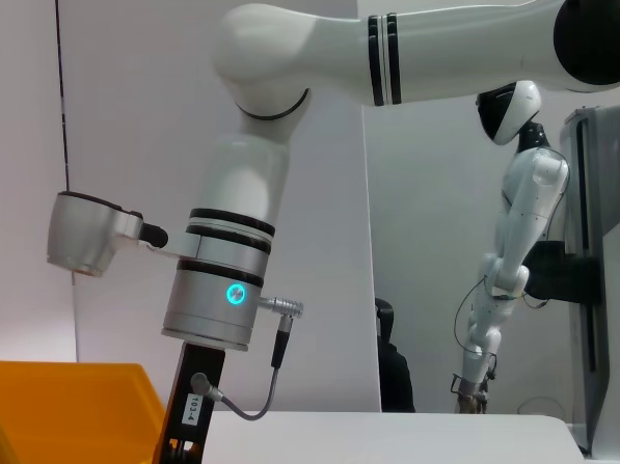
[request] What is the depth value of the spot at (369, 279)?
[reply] about 79.2 cm
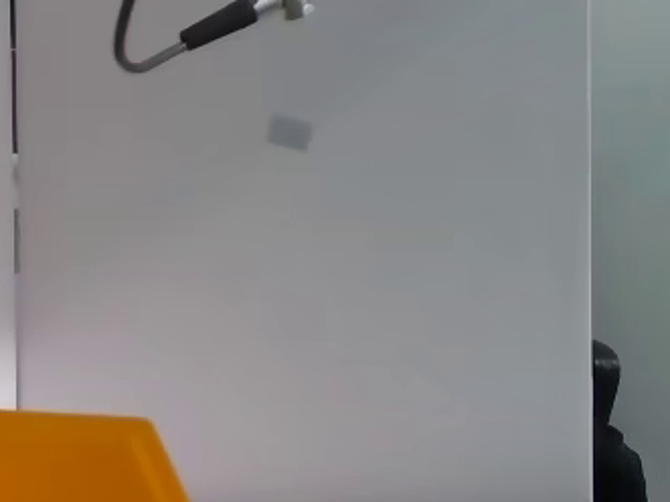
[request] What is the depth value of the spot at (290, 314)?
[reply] about 84.1 cm
